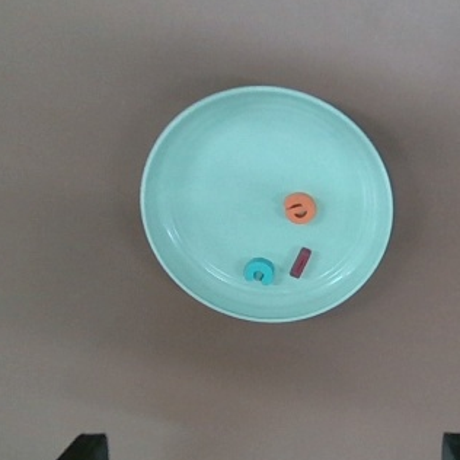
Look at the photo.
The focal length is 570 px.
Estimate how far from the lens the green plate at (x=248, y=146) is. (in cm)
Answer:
44.6 cm.
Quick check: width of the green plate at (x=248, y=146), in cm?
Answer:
19.6 cm.
